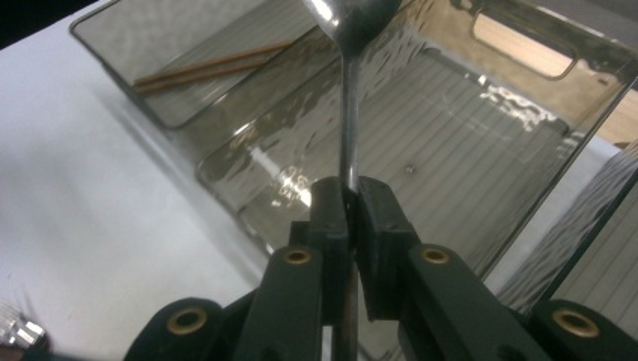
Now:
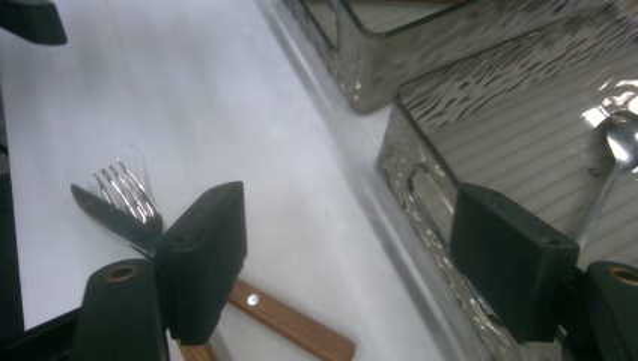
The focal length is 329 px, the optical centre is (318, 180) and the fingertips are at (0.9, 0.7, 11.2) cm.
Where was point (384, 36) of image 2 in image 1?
[182, 126]
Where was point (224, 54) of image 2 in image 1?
[86, 164]
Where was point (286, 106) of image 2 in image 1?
[149, 193]
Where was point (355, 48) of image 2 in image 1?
[175, 138]
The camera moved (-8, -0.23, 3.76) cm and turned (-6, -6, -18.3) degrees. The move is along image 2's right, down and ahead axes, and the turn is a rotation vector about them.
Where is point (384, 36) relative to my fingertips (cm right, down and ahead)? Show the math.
Match in image 1: (182, 126)
Lens distortion: small
Without the rotation = (182, 126) rotated by (6, 6, 18.3) degrees = (246, 58)
Disparity in x = 246 − 384 = -138 px
Pixels from centre = 246 − 318 = -72 px
Depth = (focal length × move right − pixels from centre × move ahead) ÷ disparity = (329 × (-8) − (-72) × 3.76) ÷ (-138) = (-2632 − (-270.72)) ÷ (-138) = -2361.28 ÷ (-138) = 17.1 cm
Right of the camera = (x − centre x) × depth ÷ focal length = (384 − 318) × 17.1 ÷ 329 = 3.4 cm
Down from the camera = (y − centre y) × depth ÷ focal length = (36 − 180) × 17.1 ÷ 329 = -7.5 cm
Offset = (right, down, depth) − fingertips = (3.4, -7.5, 17.1) − (0.9, 0.7, 11.2) = (2.5, -8.2, 5.9) cm
Between the fingers? no
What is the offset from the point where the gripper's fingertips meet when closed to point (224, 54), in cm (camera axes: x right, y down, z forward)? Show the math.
Match in image 1: (86, 164)
Lens distortion: small
Without the rotation = (86, 164) rotated by (6, 6, 18.3) degrees = (150, 68)
Disparity in x = 150 − 224 = -74 px
Pixels from centre = 150 − 318 = -168 px
Depth = (focal length × move right − pixels from centre × move ahead) ÷ disparity = (329 × (-8) − (-168) × 3.76) ÷ (-74) = (-2632 − (-631.68)) ÷ (-74) = -2000.32 ÷ (-74) = 27.0 cm
Right of the camera = (x − centre x) × depth ÷ focal length = (224 − 318) × 27.0 ÷ 329 = -7.7 cm
Down from the camera = (y − centre y) × depth ÷ focal length = (54 − 180) × 27.0 ÷ 329 = -10.3 cm
Offset = (right, down, depth) − fingertips = (-7.7, -10.3, 27.0) − (0.9, 0.7, 11.2) = (-8.6, -11.0, 15.8) cm
Between the fingers? no
